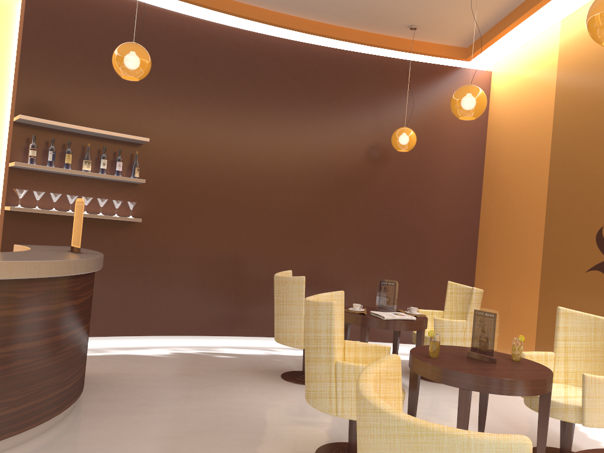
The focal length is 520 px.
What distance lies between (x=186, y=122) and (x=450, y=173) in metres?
3.44

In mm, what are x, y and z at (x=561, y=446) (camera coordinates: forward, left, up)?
(3559, -1768, -1495)

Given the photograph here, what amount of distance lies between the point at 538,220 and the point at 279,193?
9.69 feet

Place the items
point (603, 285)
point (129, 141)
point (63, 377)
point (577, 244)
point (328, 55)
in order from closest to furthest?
point (63, 377) < point (603, 285) < point (577, 244) < point (129, 141) < point (328, 55)

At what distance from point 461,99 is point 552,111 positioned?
5.73ft

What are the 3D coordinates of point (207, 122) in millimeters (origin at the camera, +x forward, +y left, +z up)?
(6153, 1107, 1225)

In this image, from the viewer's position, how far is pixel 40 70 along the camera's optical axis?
5.22m

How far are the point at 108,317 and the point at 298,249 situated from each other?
7.66ft

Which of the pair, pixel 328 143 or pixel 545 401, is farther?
pixel 328 143

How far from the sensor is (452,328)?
5.25 meters

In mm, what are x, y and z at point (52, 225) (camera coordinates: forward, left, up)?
(5350, 2549, 9)

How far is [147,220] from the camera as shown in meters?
5.87

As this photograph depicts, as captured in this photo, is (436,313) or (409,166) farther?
(409,166)

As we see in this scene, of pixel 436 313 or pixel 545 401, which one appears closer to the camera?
pixel 545 401

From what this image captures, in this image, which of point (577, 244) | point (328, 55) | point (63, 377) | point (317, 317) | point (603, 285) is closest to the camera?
point (317, 317)

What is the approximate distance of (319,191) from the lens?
21.7ft

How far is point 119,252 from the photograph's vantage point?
5728mm

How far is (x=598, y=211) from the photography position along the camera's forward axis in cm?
464

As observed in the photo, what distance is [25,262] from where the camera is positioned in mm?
2917

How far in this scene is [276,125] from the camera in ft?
21.2

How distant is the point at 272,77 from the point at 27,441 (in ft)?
15.5

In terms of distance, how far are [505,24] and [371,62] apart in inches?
65.8

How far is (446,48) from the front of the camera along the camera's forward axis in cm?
675
